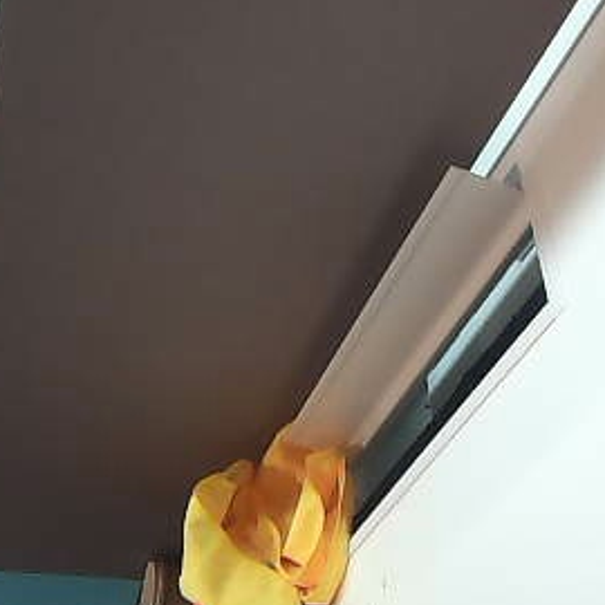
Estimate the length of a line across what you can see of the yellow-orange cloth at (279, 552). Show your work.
True size ≈ 14.3 cm
Edge pixels: (184, 544), (345, 558)
Apparent size = √((345 - 184)² + (558 - 544)²) = 162 px
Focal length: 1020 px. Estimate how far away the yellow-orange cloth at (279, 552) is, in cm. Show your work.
Distance from the camera = focal length · true size / apparent size = 1020 · 14.3 / 162 = 90.0 cm
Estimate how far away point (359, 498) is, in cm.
88.4
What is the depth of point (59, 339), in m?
0.829
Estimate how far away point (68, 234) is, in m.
0.728
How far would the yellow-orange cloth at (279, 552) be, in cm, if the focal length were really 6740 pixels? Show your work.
Distance from the camera = focal length · true size / apparent size = 6740 · 14.3 / 162 = 595.0 cm
